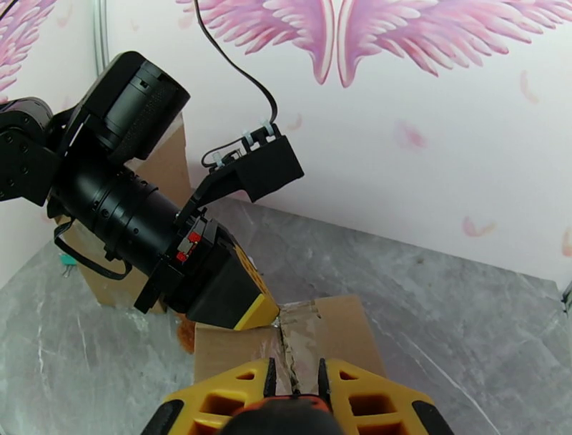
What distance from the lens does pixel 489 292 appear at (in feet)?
1.410

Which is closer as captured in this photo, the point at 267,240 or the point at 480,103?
the point at 480,103

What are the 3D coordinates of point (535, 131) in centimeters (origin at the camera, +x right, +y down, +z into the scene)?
(38.3, -14.0, 33.7)

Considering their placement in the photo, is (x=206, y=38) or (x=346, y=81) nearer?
(x=346, y=81)

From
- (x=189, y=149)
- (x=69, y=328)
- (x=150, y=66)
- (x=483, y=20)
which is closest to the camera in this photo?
(x=150, y=66)

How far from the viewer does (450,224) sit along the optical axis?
1.596ft

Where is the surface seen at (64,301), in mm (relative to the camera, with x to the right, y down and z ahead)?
(-406, 144, 389)

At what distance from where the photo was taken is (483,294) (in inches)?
16.91

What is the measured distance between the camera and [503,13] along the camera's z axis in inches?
10.45

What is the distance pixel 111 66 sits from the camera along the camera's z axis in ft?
0.467

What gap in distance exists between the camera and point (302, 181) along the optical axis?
0.564 metres

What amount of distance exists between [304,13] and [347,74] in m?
0.125

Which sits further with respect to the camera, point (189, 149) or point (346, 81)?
point (189, 149)

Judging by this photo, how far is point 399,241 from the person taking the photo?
0.546 m

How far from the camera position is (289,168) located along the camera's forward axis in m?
0.198

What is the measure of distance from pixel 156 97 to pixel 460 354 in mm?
455

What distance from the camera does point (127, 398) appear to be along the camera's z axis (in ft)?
0.921

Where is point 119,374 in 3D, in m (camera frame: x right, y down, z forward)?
(-0.237, 0.208, 0.307)

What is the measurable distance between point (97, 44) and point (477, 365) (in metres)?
1.020

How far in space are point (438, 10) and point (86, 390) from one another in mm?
730

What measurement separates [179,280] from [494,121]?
1.529 feet

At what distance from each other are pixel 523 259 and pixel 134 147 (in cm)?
62.8

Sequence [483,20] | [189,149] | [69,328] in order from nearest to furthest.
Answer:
[483,20]
[69,328]
[189,149]
